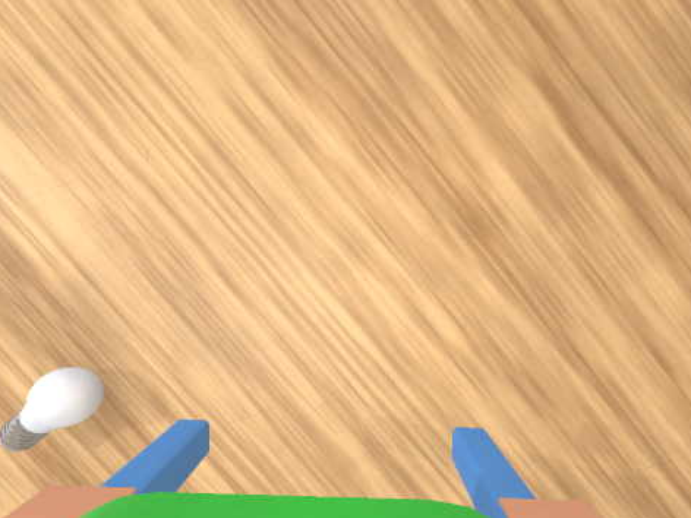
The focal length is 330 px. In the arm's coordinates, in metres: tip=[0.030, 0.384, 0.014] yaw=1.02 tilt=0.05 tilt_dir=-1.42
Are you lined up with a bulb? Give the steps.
Bulb: at (53, 407)
Spot straight below the gripper: (342, 392)
Offset right in the picture: about -0.127 m
Offset up in the picture: about -0.002 m
Picture right, in the arm's axes = (cos(yaw), sin(yaw)) = (cos(1.02), sin(1.02)) = (0.523, 0.852)
Picture up, in the arm's axes = (-sin(yaw), cos(yaw)) = (-0.852, 0.523)
Move = offset right * picture right + offset up * picture up = -0.127 * (0.523, 0.852) + (-0.002) * (-0.852, 0.523) = (-0.065, -0.109) m
New position = tip + move = (0.030, 0.384) + (-0.065, -0.109) = (-0.035, 0.275) m
Distance to move = sqrt((-0.065)^2 + (-0.109)^2) = 0.127 m
Lined up (within 0.02 m)? 0.127 >= 0.02, so no
